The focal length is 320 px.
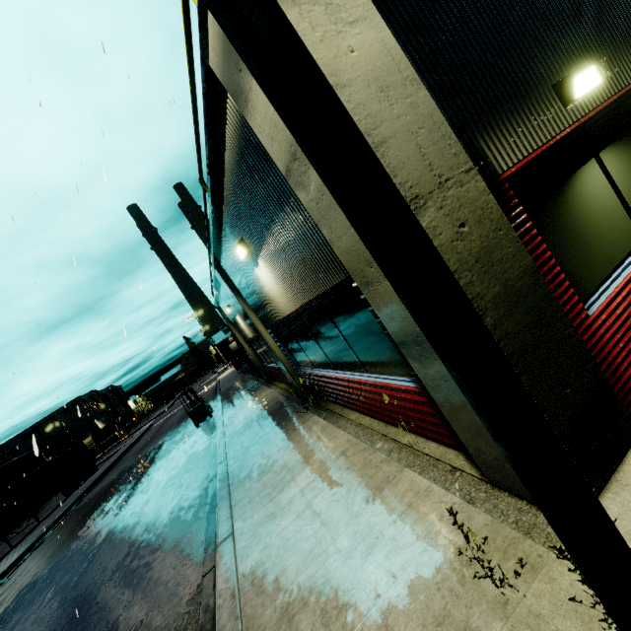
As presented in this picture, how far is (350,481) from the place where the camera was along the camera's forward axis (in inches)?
179

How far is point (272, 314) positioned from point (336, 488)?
441 cm

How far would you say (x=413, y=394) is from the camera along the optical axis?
4047 mm

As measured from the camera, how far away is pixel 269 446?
7.91m

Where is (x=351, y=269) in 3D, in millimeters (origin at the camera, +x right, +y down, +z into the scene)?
(347, -442, 3045)

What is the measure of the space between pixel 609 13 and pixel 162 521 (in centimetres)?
1298

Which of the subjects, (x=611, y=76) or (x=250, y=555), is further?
(x=250, y=555)

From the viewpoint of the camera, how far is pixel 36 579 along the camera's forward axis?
1112cm

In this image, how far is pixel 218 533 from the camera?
18.0ft

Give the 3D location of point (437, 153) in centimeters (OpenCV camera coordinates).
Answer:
(93, -124, 241)

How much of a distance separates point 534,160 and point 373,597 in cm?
433

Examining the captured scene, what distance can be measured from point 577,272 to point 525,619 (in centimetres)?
296

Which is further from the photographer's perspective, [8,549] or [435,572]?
[8,549]

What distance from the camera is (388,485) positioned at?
3.99 m

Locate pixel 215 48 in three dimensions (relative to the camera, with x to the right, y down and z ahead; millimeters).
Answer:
(-868, -2313, 2736)

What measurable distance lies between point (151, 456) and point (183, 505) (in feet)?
45.9

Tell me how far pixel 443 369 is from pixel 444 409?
2.13 feet

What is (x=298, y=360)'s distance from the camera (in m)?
9.33

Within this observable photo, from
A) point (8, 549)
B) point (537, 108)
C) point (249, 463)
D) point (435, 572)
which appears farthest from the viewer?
point (8, 549)

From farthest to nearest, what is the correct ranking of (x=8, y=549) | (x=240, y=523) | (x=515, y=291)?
(x=8, y=549) → (x=240, y=523) → (x=515, y=291)

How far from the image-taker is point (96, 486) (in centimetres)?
2400

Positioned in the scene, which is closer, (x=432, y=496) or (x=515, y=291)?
(x=515, y=291)

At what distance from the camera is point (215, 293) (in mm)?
13367
